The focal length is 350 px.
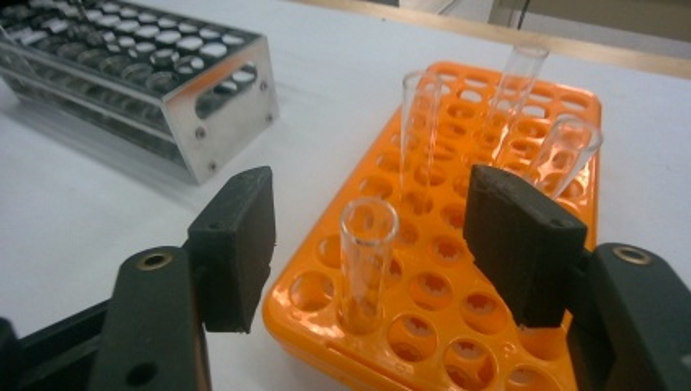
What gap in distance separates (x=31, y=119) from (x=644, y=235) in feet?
1.619

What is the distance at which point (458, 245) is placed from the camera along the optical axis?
0.163 metres

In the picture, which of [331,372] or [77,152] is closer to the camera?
[331,372]

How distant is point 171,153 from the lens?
0.251 metres

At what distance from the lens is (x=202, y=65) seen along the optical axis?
0.761ft

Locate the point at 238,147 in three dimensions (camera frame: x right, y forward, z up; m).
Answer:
(-0.084, 0.281, 0.039)

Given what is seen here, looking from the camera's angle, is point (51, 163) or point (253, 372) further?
point (51, 163)

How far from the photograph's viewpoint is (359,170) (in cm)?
19.8

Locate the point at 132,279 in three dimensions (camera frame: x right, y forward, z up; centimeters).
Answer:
(-3.9, 6.6, -1.5)

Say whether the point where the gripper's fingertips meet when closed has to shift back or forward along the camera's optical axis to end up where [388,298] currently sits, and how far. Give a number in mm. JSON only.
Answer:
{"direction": "forward", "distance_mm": 34}

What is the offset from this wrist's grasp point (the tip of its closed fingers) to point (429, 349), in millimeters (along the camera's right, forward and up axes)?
(24, 22, -50)

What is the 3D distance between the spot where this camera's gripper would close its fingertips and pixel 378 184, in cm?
8.1

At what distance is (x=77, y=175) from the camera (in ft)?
0.883

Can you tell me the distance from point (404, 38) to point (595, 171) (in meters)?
0.285

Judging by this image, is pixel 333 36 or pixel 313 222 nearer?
pixel 313 222

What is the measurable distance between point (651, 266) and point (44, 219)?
0.315m

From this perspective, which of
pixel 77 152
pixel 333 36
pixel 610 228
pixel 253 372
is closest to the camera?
pixel 253 372

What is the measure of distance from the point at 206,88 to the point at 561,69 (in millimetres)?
338

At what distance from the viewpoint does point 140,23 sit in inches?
11.10

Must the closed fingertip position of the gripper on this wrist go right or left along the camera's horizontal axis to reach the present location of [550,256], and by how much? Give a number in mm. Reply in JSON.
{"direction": "right", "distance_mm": 34}

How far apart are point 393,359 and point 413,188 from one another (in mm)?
84

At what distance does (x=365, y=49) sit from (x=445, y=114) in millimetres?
206

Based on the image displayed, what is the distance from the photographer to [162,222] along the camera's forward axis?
0.237 metres

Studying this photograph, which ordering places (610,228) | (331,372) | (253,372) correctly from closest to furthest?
1. (331,372)
2. (253,372)
3. (610,228)

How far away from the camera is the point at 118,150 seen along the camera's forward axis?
0.288 m

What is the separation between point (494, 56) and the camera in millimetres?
375

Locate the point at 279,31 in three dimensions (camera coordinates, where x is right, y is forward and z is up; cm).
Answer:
(-8.0, 43.7, 20.4)
